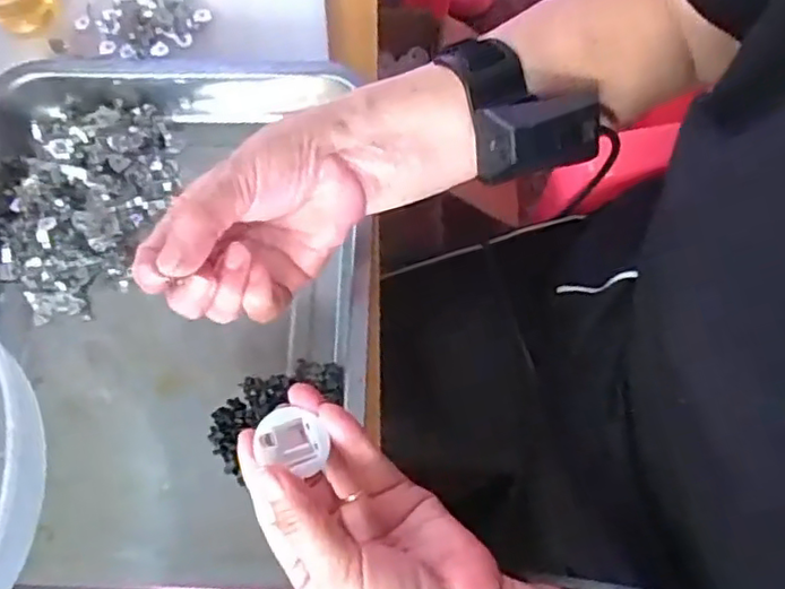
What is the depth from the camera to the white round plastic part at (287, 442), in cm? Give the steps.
Opposite edges: (253, 442), (330, 442)
True size across the line of sight: about 3.6 cm
Size in pixels = 330 - 253 = 77 px
Focal length: about 680 px
Depth = focal length * true size / size in pixels = 680 * 3.6 / 77 = 31.8 cm
